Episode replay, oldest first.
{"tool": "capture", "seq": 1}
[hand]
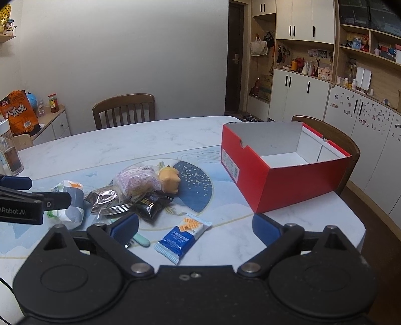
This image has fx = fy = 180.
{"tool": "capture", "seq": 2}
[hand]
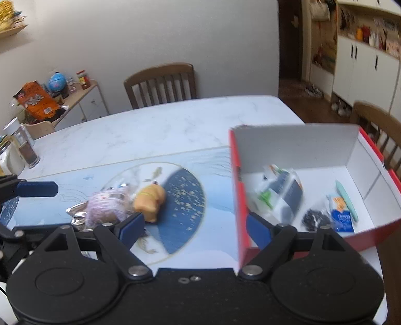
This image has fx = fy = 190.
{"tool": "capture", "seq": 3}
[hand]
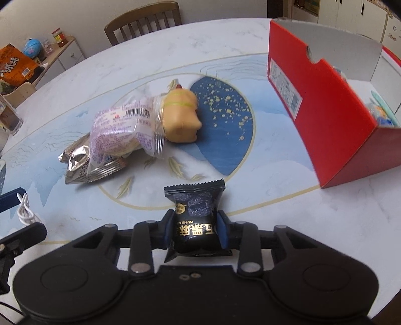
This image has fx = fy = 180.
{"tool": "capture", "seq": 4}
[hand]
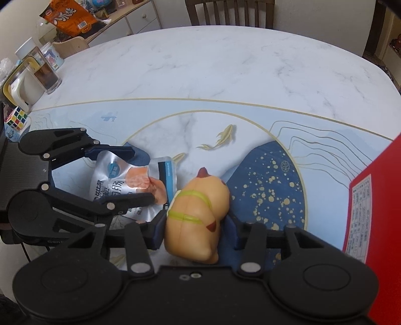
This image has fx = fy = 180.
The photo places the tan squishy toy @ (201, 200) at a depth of 0.12 m.
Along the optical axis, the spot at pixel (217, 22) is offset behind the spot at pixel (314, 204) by 0.61 m.
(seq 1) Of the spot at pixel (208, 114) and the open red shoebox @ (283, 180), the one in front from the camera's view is the open red shoebox @ (283, 180).
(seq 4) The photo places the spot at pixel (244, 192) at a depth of 0.19 m.
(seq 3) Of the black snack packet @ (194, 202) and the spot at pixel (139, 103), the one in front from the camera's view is the black snack packet @ (194, 202).
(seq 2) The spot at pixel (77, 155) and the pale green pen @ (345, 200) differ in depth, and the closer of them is the pale green pen @ (345, 200).
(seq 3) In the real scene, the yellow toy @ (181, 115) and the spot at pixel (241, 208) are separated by 0.12 m, point to point.
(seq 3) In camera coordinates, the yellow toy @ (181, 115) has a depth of 0.20 m.
